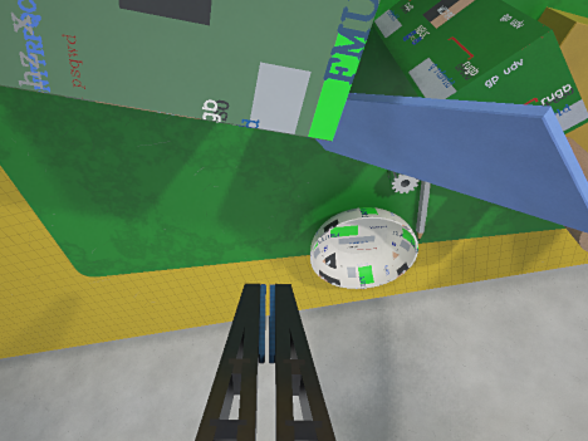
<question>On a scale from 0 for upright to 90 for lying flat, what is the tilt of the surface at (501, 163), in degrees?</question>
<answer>33 degrees</answer>
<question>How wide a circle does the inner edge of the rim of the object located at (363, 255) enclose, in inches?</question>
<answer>3 inches</answer>
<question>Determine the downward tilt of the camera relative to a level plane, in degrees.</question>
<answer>46 degrees</answer>
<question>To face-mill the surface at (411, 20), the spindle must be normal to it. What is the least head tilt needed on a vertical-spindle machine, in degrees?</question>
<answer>90 degrees</answer>
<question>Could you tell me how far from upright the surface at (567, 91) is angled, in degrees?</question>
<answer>90 degrees</answer>
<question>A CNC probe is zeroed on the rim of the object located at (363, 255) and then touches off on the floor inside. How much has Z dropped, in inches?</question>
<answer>1 inch</answer>
